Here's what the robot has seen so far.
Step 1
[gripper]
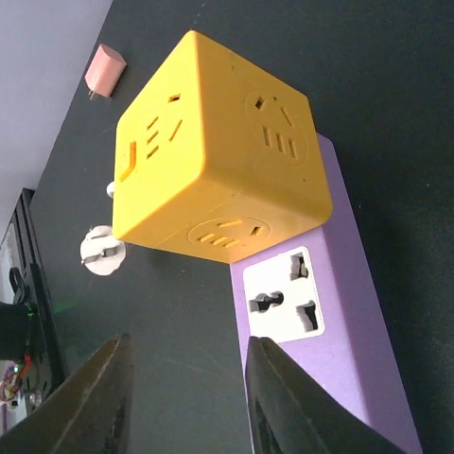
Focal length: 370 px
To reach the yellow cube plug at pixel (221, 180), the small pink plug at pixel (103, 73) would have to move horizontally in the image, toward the right.
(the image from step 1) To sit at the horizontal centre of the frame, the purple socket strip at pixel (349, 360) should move left.
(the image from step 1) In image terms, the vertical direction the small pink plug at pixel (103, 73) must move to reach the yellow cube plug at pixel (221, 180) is down.
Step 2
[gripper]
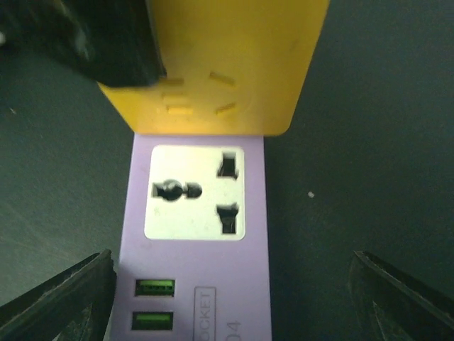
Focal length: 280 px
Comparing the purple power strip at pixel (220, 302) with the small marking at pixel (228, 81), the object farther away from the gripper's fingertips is the small marking.
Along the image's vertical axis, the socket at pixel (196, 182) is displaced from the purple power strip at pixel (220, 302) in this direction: up.
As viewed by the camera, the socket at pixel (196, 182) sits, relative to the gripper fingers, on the left.
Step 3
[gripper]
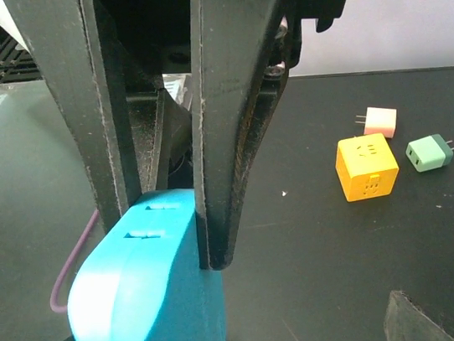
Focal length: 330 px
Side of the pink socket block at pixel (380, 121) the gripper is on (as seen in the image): left
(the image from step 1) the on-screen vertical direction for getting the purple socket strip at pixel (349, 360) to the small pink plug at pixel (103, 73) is up
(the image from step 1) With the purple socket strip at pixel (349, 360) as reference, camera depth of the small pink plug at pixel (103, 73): farther.
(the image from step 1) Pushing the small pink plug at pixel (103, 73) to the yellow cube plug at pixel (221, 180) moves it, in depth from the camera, closer
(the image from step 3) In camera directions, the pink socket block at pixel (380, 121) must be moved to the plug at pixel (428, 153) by 1.9 in right, 2.1 in down and 1.7 in back.
